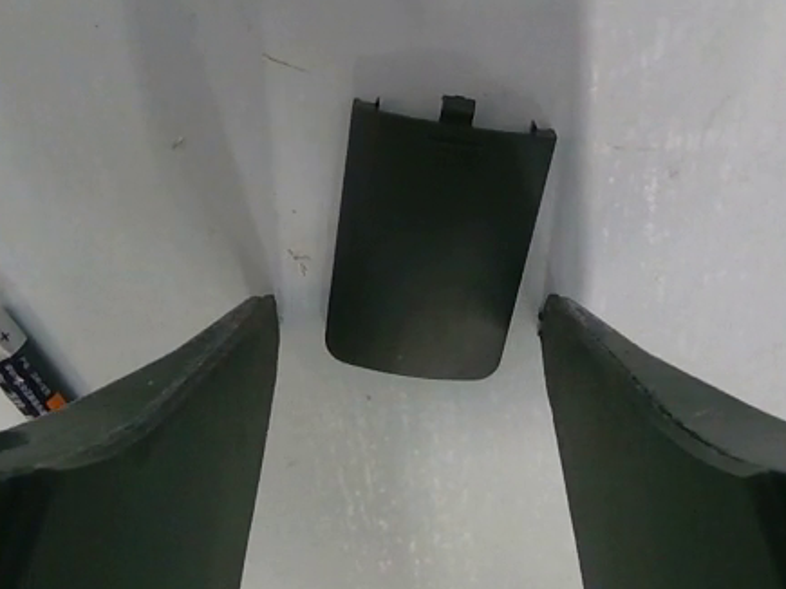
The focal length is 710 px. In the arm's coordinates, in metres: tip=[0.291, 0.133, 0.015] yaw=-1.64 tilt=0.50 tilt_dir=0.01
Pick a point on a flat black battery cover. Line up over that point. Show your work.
Flat black battery cover: pixel (441, 237)
Spot straight below the gripper: (408, 311)
Gap right in the image ~ 0.007 m
Gap up in the image ~ 0.019 m
Image right, in the arm's axes = (cos(yaw), sin(yaw)) = (cos(-1.64), sin(-1.64)) = (-0.069, -0.998)
Image up, in the arm's axes = (-sin(yaw), cos(yaw)) = (0.998, -0.069)
Move = gap right * image right + gap up * image up = 0.007 * (-0.069, -0.998) + 0.019 * (0.998, -0.069) = (0.018, -0.008) m
Target = tip + move = (0.291, 0.133) + (0.018, -0.008) = (0.309, 0.125) m
Distance to move = sqrt(0.018**2 + (-0.008)**2) = 0.01970 m
Lined up before moving (within 0.02 m)? 0.01970 < 0.02, so yes
